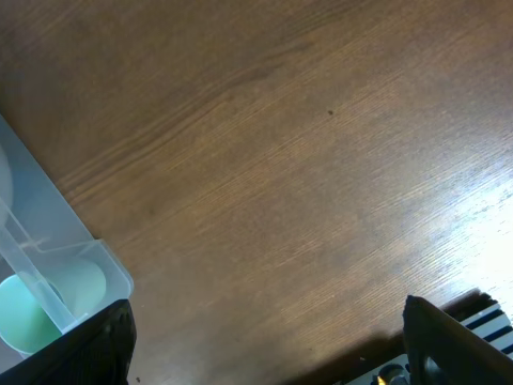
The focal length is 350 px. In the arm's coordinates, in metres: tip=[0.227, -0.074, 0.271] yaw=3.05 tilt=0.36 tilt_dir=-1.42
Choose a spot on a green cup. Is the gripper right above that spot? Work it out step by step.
Green cup: pixel (27, 330)
Going straight down, the gripper lands at: (285, 204)
Gap right in the picture ~ -0.252 m
Gap up in the picture ~ -0.125 m
Picture right, in the arm's axes = (cos(yaw), sin(yaw)) = (cos(3.05), sin(3.05)) = (-0.996, 0.091)
Picture up, in the arm's axes = (-sin(yaw), cos(yaw)) = (-0.091, -0.996)
Move = gap right * picture right + gap up * picture up = -0.252 * (-0.996, 0.091) + (-0.125) * (-0.091, -0.996) = (0.262, 0.102) m
Goal = tip + move = (0.227, -0.074) + (0.262, 0.102) = (0.489, 0.028) m
Length of the move = sqrt(0.262**2 + 0.102**2) = 0.281 m
Lined up (within 0.02 m)? 0.281 >= 0.02, so no
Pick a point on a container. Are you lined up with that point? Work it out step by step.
Container: pixel (13, 185)
Going straight down, the gripper lands at: (285, 204)
Gap right in the picture ~ -0.318 m
Gap up in the picture ~ 0.015 m
Picture right, in the arm's axes = (cos(yaw), sin(yaw)) = (cos(3.05), sin(3.05)) = (-0.996, 0.091)
Picture up, in the arm's axes = (-sin(yaw), cos(yaw)) = (-0.091, -0.996)
Move = gap right * picture right + gap up * picture up = -0.318 * (-0.996, 0.091) + 0.015 * (-0.091, -0.996) = (0.315, -0.044) m
Goal = tip + move = (0.227, -0.074) + (0.315, -0.044) = (0.542, -0.118) m
Length of the move = sqrt(0.315**2 + (-0.044)**2) = 0.318 m
Lined up (within 0.02 m)? 0.318 >= 0.02, so no
